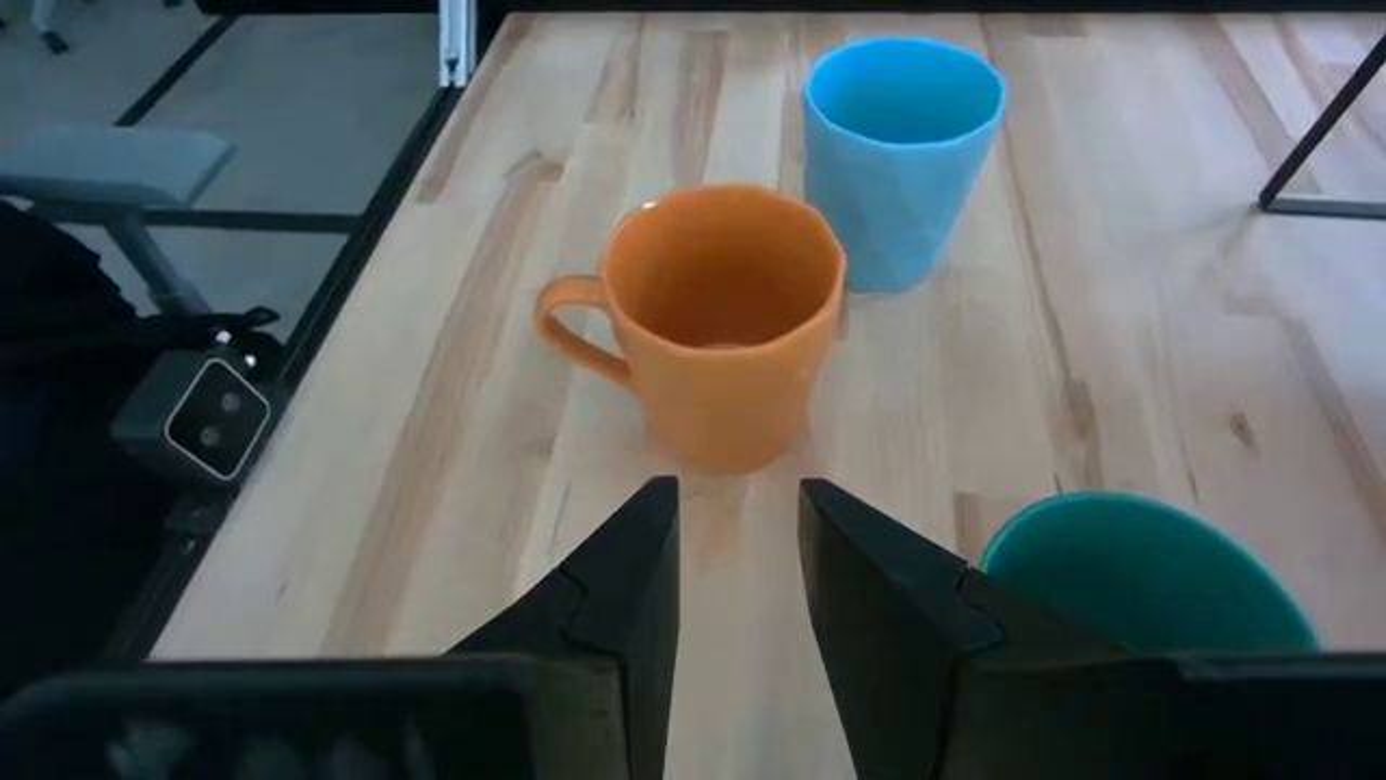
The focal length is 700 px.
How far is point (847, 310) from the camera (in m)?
0.358
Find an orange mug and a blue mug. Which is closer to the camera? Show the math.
Orange mug: pixel (715, 289), depth ~ 29.9 cm
Blue mug: pixel (901, 94), depth ~ 34.2 cm
Comparison: 29.9 < 34.2
Closer to the camera: orange mug
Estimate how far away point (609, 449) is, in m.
0.320
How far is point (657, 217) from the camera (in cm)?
27.0
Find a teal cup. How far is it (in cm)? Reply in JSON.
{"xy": [1109, 555], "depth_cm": 19.5}
